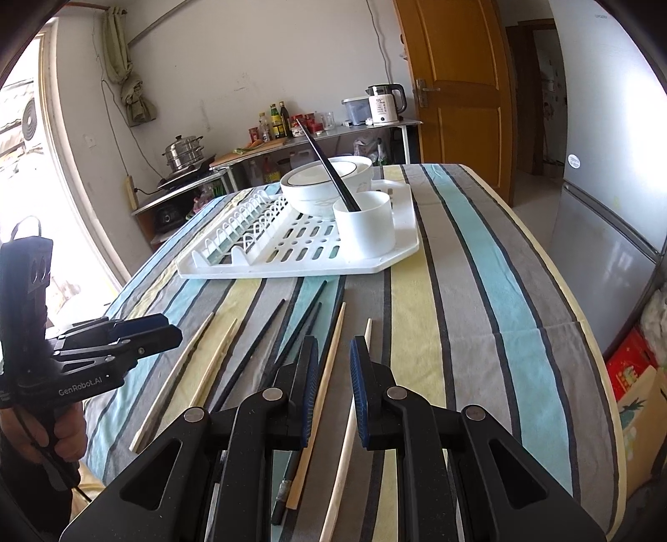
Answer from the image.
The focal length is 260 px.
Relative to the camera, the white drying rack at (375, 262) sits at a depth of 29 cm.
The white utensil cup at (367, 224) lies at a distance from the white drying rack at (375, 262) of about 4 cm.
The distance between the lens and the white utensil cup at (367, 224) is 27 cm.
